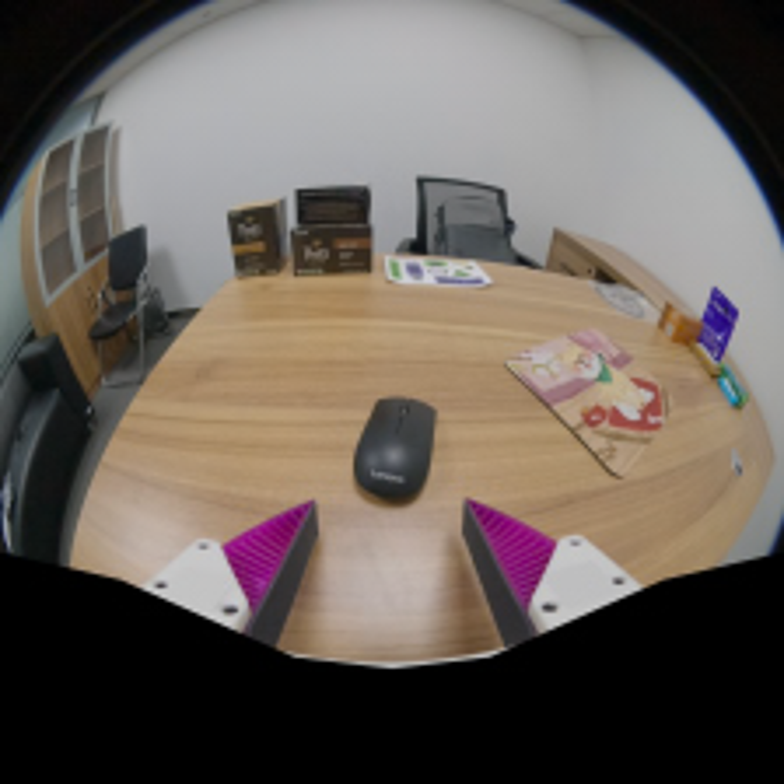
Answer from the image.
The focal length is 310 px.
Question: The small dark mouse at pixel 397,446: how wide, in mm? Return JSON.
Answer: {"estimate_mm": 57}

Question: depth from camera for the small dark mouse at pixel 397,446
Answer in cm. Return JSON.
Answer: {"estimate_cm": 22.9}

